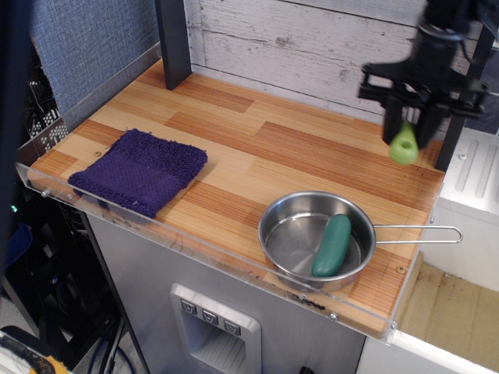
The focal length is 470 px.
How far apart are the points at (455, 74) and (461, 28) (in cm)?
5.2
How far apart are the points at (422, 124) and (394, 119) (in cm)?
2.8
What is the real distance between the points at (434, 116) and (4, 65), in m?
0.346
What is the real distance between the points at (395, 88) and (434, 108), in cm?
3.6
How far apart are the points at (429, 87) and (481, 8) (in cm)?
6.9
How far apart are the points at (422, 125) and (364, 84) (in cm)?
6.3
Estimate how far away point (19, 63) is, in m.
0.132
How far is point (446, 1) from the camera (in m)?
0.337
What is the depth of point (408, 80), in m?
0.384
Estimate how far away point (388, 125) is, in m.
0.414
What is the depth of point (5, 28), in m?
0.125
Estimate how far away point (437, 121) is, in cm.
39.7
